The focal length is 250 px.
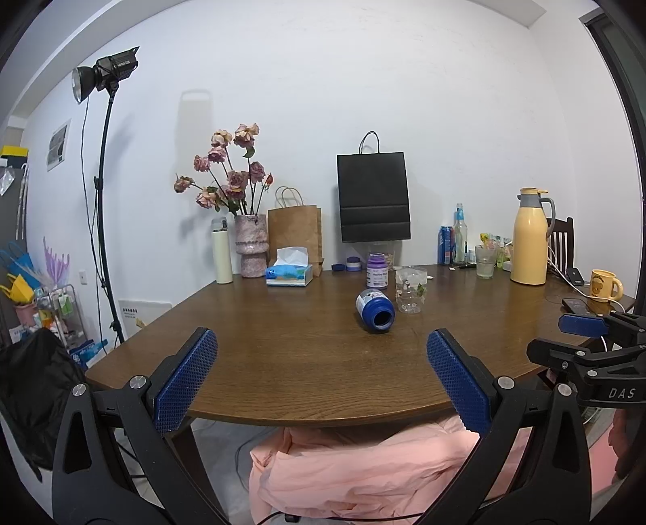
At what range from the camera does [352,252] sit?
3.328 ft

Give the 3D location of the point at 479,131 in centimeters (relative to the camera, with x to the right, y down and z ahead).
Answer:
(76.2, -61.0, 91.1)

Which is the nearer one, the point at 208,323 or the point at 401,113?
the point at 208,323

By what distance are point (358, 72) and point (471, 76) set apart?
24.74 inches

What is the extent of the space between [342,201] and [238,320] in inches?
21.69

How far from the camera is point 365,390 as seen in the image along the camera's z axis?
28.1cm

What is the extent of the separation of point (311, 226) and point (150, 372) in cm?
72.9

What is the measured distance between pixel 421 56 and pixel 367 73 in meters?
0.335

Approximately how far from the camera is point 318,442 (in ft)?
0.998

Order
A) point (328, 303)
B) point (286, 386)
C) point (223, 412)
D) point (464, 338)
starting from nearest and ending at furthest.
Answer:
point (223, 412) < point (286, 386) < point (464, 338) < point (328, 303)

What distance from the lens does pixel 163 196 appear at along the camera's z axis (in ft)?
3.215

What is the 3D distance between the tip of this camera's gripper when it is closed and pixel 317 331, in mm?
351

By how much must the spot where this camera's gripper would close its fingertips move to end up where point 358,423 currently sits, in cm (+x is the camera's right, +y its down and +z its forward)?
(4.3, 15.3, 10.4)

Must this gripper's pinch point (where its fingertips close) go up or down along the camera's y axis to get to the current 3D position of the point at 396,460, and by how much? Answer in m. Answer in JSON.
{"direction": "down", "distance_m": 0.187}

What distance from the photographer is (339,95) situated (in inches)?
35.59

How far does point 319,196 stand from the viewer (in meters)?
0.978

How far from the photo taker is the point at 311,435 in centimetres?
31.4

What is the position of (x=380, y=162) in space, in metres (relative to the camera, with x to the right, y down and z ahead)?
(0.214, -0.339, 0.832)

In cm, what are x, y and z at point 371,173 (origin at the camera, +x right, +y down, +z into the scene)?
(18.0, -29.8, 84.2)

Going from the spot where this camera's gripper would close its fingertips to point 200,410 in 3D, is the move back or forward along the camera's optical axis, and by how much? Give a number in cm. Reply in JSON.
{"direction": "forward", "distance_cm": 10.4}

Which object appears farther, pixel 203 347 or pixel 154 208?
pixel 154 208

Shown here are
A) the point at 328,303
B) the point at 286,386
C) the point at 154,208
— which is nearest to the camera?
the point at 286,386

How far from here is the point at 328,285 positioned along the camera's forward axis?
2.581 ft

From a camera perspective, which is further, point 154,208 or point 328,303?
point 154,208

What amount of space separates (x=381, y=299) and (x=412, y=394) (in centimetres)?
20.5

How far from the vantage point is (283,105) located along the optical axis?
2.999ft

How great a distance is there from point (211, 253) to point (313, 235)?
0.469m
